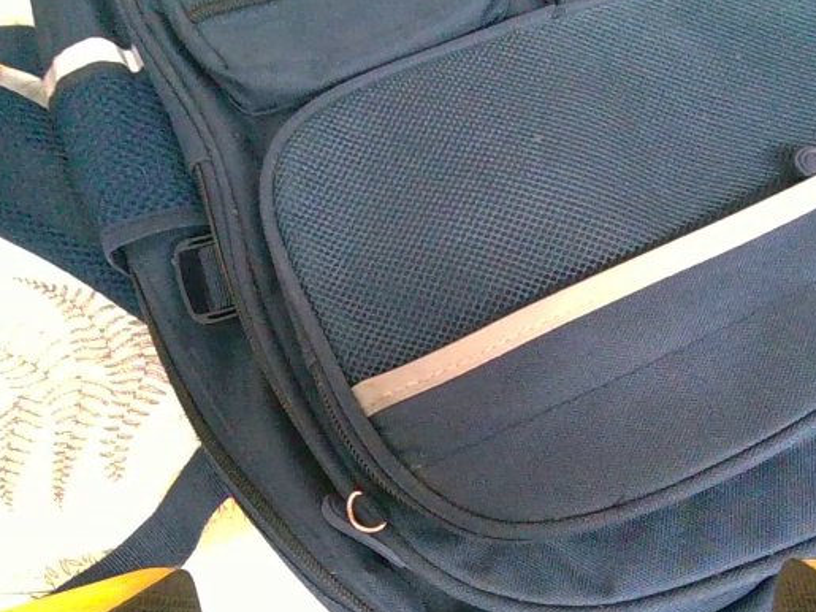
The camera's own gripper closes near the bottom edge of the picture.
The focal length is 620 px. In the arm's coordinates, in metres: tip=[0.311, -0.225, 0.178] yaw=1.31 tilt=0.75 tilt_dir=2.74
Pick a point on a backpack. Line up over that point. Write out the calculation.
Backpack: pixel (558, 302)
Going straight down, the gripper lands at: (448, 575)
Error right in the picture: about 0.028 m
Error up in the picture: about 0.072 m
Picture right, in the arm's axes = (cos(yaw), sin(yaw)) = (cos(1.31), sin(1.31)) = (0.258, 0.966)
Picture up, in the arm's axes = (-sin(yaw), cos(yaw)) = (-0.966, 0.258)
Move = error right * picture right + error up * picture up = 0.028 * (0.258, 0.966) + 0.072 * (-0.966, 0.258) = (-0.062, 0.046) m
Goal = tip + move = (0.311, -0.225) + (-0.062, 0.046) = (0.249, -0.179) m
Length of the move = sqrt((-0.062)^2 + 0.046^2) = 0.077 m
Already lined up (within 0.02 m)? 0.077 >= 0.02, so no
